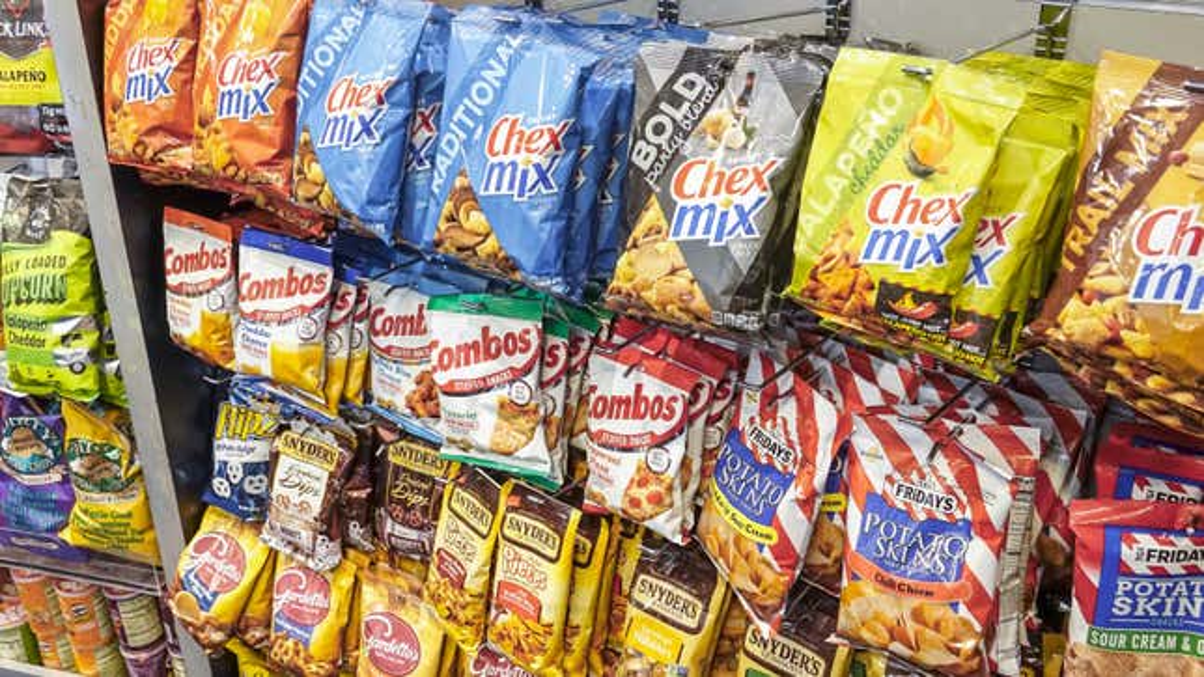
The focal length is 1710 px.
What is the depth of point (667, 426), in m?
1.42
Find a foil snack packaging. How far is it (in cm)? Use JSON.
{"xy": [712, 179], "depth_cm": 125.1}
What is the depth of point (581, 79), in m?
1.31
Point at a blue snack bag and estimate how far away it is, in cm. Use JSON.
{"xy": [510, 148], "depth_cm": 132.0}
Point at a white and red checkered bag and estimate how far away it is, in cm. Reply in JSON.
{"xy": [770, 485], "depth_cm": 138.7}
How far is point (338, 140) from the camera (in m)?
1.41
